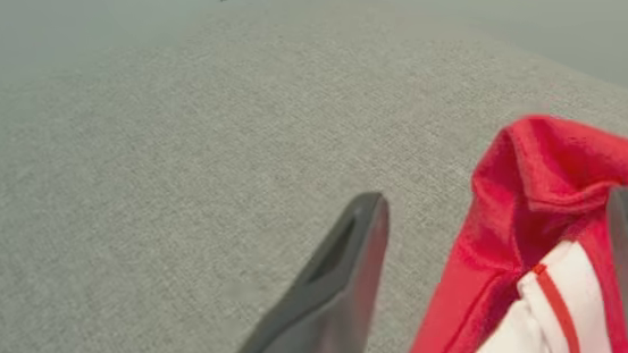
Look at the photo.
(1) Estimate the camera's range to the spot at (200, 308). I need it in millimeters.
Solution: 236mm
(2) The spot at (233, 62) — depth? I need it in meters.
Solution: 0.399m
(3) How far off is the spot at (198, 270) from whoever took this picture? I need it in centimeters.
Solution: 25.2cm
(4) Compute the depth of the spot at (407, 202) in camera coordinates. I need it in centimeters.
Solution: 25.6cm
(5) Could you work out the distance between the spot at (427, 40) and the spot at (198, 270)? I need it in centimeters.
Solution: 23.3cm
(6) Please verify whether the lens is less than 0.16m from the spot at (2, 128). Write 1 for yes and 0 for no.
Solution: 0
